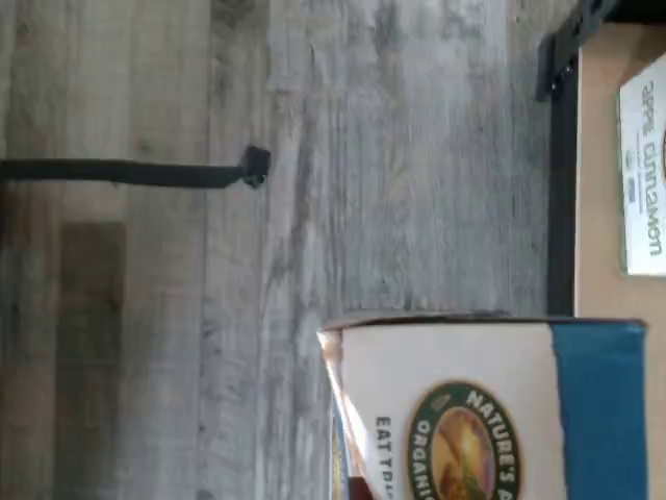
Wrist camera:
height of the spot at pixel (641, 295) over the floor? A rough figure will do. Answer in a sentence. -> Measured up from the floor, the spot at pixel (641, 295) is at 8 cm.
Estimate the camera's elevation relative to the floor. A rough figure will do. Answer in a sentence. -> The camera is 51 cm above the floor.
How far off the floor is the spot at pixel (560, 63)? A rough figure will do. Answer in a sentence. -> The spot at pixel (560, 63) is 6 cm above the floor.
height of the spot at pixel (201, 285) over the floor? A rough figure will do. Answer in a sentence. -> Measured up from the floor, the spot at pixel (201, 285) is at 0 cm.
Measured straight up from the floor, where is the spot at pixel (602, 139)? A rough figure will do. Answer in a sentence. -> Relative to the floor, the height of the spot at pixel (602, 139) is 8 cm.
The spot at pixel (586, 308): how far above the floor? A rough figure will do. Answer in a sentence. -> Relative to the floor, the height of the spot at pixel (586, 308) is 8 cm.
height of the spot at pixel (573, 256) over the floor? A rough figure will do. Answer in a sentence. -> The spot at pixel (573, 256) is 7 cm above the floor.
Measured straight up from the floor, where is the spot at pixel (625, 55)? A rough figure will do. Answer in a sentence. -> Relative to the floor, the height of the spot at pixel (625, 55) is 8 cm.
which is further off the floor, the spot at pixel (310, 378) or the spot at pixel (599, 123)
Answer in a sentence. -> Of the spot at pixel (310, 378) and the spot at pixel (599, 123), the spot at pixel (599, 123) is higher.
